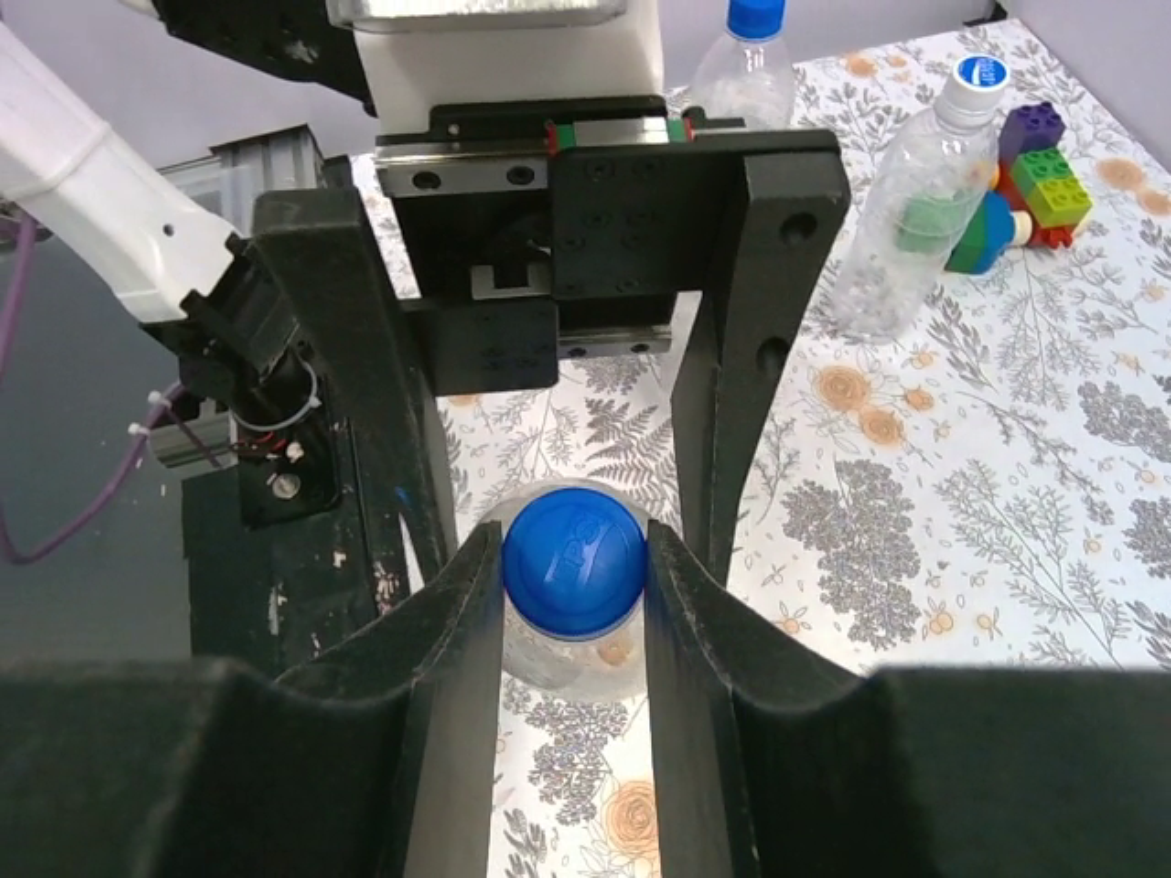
If I exchange the positions of the blue cap seen at (575,544) and the bottle seen at (937,169), which way does the bottle seen at (937,169) travel in this photo, left or right?
a) left
b) right

a) left

To set a cup down as far from the bottle seen at (937,169) as possible, which side of the image should it go on, right or left?
a) left
b) right

a) left

